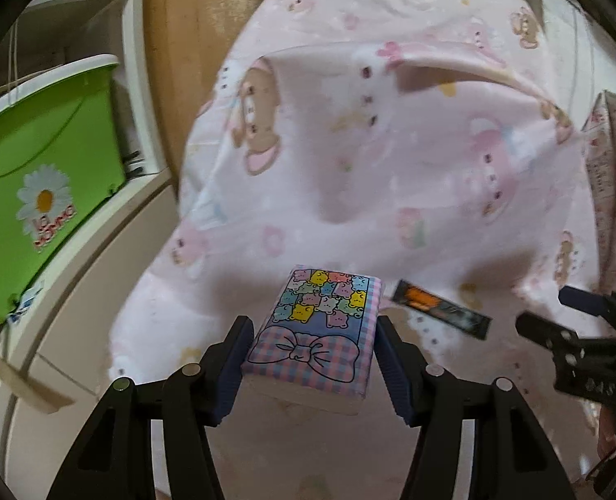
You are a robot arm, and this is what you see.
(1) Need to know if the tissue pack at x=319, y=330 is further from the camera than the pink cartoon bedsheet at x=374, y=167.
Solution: No.
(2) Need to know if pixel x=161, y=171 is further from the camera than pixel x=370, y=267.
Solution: Yes.
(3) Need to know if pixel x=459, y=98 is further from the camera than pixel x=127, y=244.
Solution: No.
